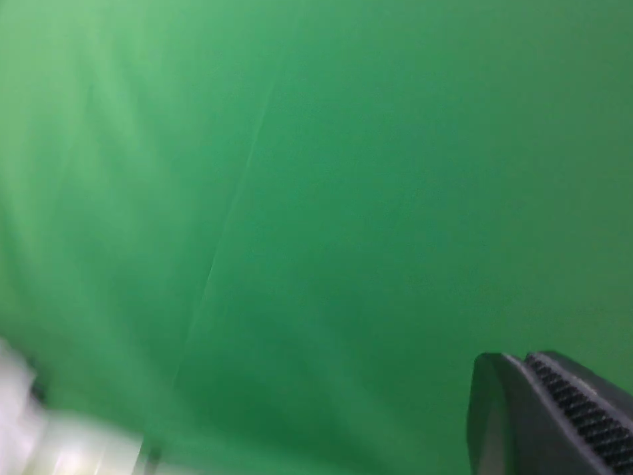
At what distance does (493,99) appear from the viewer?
0.696 m

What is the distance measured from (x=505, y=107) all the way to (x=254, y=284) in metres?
0.347

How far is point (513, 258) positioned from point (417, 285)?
119mm

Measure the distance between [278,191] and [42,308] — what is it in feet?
0.948

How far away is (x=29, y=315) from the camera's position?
2.118 feet

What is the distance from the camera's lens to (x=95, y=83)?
0.638m

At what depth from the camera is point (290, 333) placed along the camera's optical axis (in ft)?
2.278

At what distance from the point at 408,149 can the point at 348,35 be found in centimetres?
14.2

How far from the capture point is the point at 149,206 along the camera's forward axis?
2.146 feet

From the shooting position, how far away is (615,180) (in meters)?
0.723

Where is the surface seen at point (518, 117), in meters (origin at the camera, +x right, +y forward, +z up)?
(0.229, 0.701, 0.136)

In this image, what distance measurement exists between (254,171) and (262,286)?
13.1cm

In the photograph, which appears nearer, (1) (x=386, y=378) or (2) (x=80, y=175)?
(2) (x=80, y=175)

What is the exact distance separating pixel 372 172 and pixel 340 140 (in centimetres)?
5.0

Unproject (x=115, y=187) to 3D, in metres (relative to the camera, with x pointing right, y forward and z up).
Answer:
(-0.218, 0.647, 0.054)

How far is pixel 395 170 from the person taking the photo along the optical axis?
27.19 inches

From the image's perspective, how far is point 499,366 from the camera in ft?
0.352

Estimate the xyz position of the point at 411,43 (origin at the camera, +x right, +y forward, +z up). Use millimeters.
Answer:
(105, 679, 216)

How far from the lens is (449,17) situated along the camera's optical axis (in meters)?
0.681

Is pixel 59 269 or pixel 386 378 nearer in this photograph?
pixel 59 269
